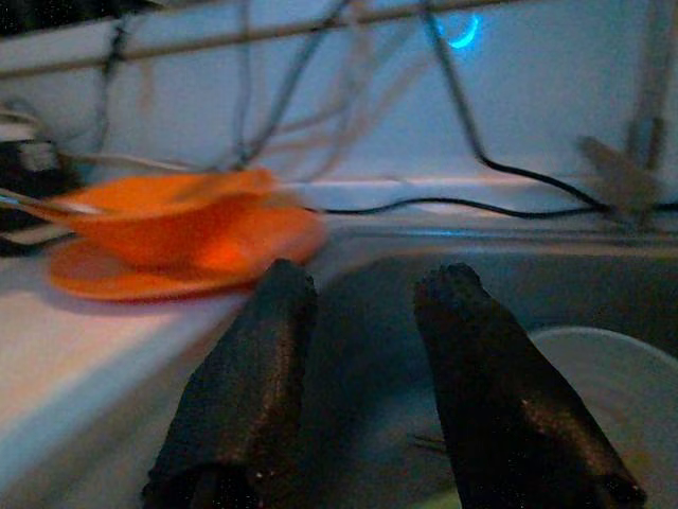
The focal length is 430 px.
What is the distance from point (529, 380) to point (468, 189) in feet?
1.296

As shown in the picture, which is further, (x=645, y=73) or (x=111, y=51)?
(x=111, y=51)

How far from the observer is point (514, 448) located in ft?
0.201

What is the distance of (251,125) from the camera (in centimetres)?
49.4

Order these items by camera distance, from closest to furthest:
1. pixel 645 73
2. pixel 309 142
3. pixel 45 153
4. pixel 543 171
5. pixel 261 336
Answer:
pixel 261 336, pixel 645 73, pixel 543 171, pixel 309 142, pixel 45 153

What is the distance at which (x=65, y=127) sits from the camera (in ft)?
1.985

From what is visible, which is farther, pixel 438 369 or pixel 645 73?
pixel 645 73

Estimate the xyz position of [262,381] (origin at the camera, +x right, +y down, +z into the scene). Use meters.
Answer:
(-0.011, 0.020, 0.064)

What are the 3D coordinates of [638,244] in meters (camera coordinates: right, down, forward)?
(0.243, -0.004, 0.343)

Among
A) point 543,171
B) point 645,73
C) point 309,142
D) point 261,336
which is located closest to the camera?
point 261,336

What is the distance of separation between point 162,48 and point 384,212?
319 millimetres

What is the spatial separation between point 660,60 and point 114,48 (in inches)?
21.47

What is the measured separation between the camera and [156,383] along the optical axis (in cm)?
19.2

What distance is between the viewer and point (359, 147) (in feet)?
1.544

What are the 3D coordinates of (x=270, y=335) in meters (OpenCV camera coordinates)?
(-0.011, 0.015, 0.072)

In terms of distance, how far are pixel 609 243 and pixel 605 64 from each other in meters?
0.158

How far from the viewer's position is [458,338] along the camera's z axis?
7.8cm

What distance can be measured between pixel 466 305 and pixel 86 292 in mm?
292

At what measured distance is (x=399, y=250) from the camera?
0.377 metres

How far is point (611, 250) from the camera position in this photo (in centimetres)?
34.6

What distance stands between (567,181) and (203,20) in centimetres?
40.7

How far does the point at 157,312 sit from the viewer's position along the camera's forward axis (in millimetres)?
267

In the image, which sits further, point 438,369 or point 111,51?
point 111,51
